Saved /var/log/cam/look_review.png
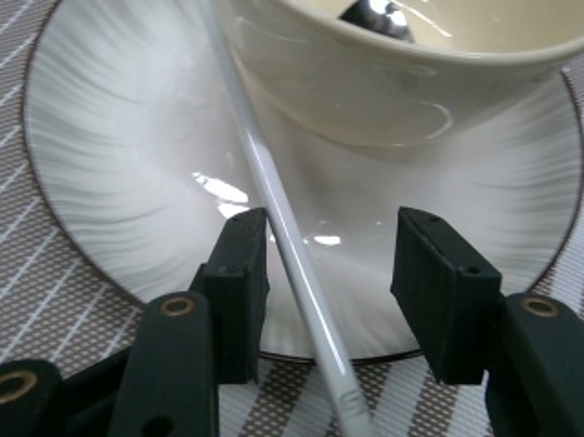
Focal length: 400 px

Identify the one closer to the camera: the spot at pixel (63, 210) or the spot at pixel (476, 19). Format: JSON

{"value": "spot at pixel (63, 210)"}

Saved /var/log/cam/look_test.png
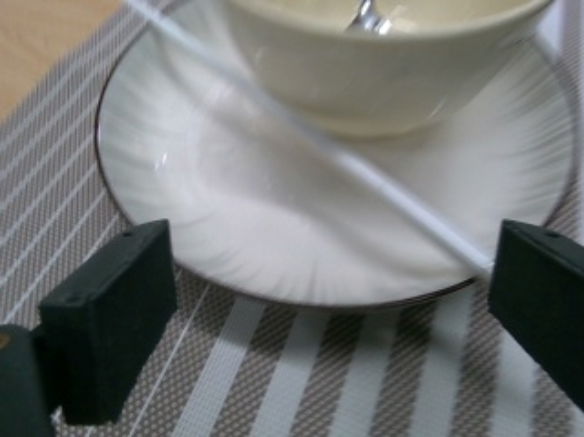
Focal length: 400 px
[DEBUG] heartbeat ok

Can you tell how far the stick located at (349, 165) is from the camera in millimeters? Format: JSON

{"value_mm": 164}

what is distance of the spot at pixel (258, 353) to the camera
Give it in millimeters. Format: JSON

{"value_mm": 134}

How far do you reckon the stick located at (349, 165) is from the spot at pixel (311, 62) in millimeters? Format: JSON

{"value_mm": 58}

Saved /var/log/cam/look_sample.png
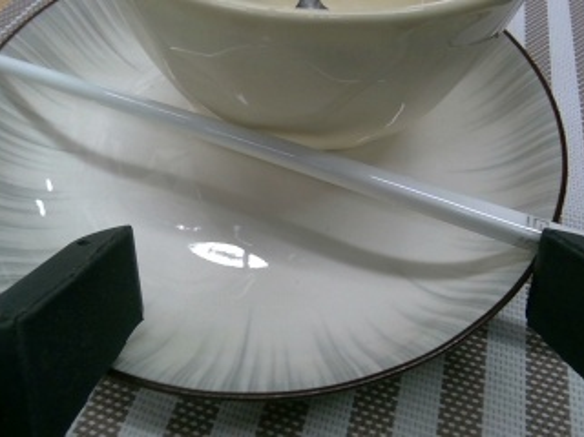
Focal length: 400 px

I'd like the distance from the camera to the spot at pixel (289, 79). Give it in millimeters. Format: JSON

{"value_mm": 85}

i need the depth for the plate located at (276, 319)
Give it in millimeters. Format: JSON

{"value_mm": 108}

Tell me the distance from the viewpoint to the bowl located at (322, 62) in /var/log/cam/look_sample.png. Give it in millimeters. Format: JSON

{"value_mm": 80}

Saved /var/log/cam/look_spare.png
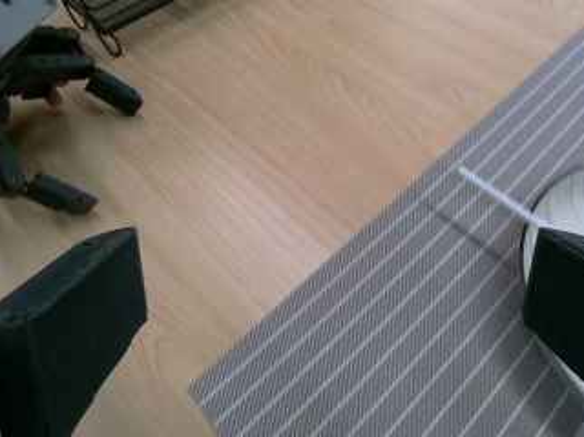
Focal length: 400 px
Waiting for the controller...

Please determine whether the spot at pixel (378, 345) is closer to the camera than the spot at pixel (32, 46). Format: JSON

{"value": true}

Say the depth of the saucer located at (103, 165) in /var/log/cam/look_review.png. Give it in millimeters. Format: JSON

{"value_mm": 127}

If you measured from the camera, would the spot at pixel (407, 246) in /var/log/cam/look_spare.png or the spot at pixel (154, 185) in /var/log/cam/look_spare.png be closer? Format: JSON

{"value": "spot at pixel (407, 246) in /var/log/cam/look_spare.png"}

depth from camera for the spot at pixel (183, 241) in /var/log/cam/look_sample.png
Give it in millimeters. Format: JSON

{"value_mm": 124}

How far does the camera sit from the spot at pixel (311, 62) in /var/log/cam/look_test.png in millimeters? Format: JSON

{"value_mm": 114}

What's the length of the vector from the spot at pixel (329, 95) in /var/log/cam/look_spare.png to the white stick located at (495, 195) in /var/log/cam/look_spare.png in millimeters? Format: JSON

{"value_mm": 150}

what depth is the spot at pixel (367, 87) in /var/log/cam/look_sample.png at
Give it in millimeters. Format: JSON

{"value_mm": 89}

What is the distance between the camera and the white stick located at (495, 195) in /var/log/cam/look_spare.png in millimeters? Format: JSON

{"value_mm": 266}

